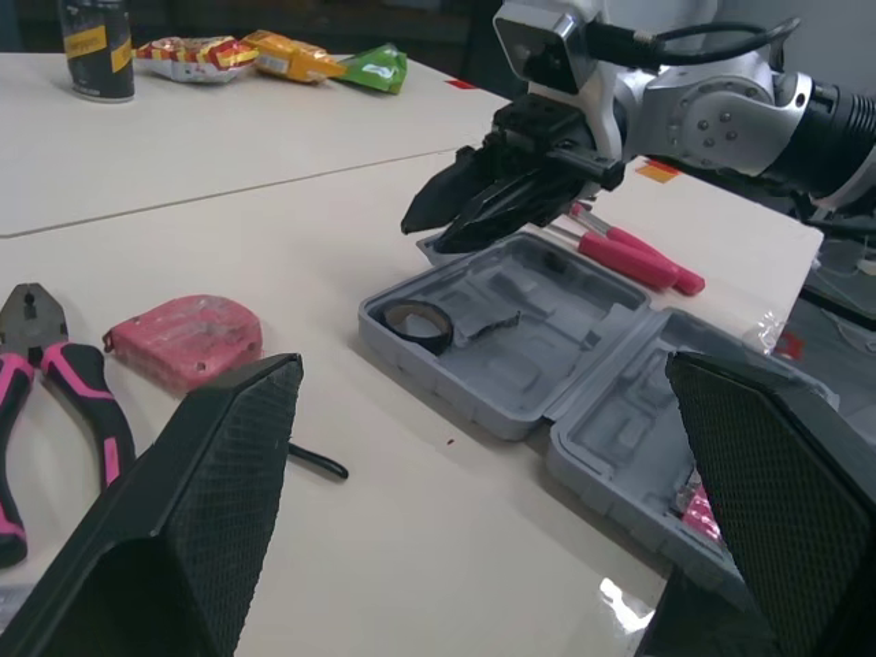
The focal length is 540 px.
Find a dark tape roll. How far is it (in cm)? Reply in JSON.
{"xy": [397, 311], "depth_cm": 31.5}
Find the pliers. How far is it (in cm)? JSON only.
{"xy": [32, 315], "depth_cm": 24.7}
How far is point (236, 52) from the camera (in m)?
0.614
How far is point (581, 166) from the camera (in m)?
0.252
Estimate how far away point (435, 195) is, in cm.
26.6
